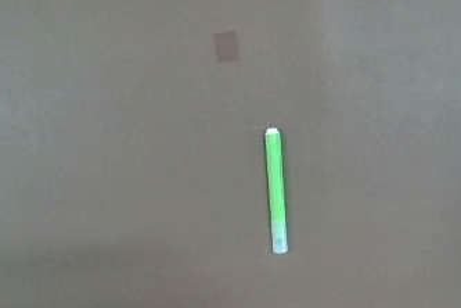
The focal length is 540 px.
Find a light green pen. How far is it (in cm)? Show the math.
Position in the image: (272, 136)
Edge pixels: (272, 128), (279, 252)
Size in pixels = √((279 - 272)² + (252 - 128)²) = 124 px
Actual size ≈ 13.3 cm
Distance = focal length · actual size / size in pixels = 540 · 13.3 / 124 = 57.9 cm
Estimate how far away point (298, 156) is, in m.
0.572
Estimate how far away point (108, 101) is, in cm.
56.9
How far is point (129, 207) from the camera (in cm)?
58.1
